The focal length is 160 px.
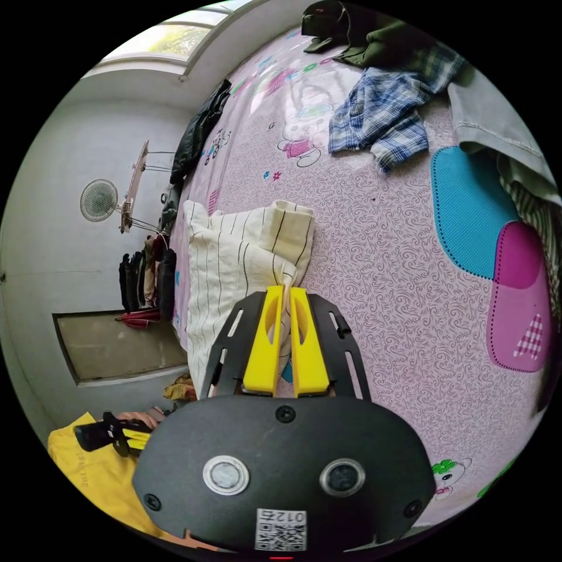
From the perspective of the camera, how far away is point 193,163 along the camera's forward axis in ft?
1.931

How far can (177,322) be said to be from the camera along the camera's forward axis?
0.723 metres

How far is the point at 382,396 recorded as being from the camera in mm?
127

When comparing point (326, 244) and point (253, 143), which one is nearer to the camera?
point (326, 244)

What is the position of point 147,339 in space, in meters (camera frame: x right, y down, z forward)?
(-1.644, 0.630, 1.537)

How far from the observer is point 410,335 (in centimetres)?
11.6

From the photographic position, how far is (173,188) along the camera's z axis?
791mm

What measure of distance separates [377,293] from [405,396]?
0.354ft

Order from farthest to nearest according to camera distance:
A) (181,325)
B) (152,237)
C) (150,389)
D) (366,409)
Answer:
1. (150,389)
2. (152,237)
3. (181,325)
4. (366,409)

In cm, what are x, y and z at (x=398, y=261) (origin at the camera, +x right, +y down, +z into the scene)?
(10.3, -2.3, 12.3)

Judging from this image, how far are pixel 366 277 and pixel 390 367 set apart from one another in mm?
91

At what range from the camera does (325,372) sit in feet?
0.207

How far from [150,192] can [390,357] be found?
7.033ft

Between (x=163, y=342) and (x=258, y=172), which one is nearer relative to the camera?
(x=258, y=172)

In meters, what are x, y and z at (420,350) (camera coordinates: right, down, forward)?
(0.122, 0.055, 0.108)

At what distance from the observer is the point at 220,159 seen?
0.393m

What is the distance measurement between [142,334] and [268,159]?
86.78 inches

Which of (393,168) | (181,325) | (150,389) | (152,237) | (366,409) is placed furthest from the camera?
(150,389)

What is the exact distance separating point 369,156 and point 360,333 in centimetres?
18.8

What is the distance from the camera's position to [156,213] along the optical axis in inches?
52.96

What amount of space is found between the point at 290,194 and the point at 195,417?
24.2 centimetres

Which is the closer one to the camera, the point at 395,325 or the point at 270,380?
the point at 270,380

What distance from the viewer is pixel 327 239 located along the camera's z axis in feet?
0.565
